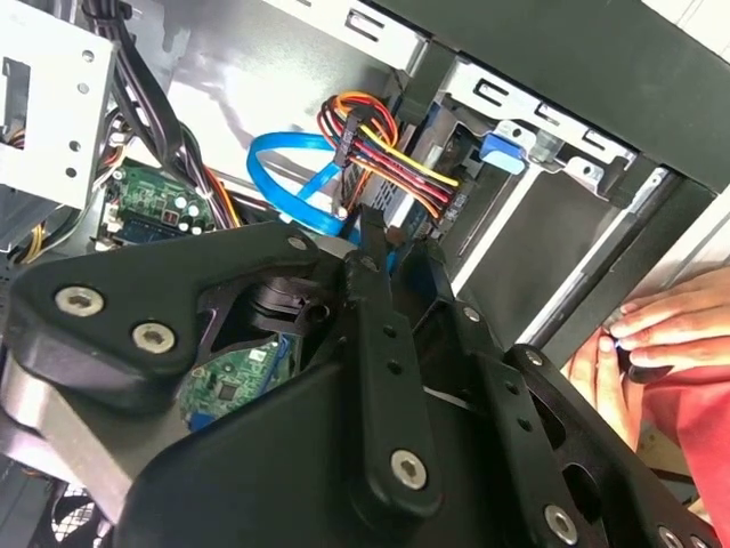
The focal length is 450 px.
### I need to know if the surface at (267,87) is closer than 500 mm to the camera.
yes

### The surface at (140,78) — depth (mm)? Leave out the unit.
175

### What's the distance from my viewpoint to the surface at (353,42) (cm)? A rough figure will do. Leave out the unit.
14

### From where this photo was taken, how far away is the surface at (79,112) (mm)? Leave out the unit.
146

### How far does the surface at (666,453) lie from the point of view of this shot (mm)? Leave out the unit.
756

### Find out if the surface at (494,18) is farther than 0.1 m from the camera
yes

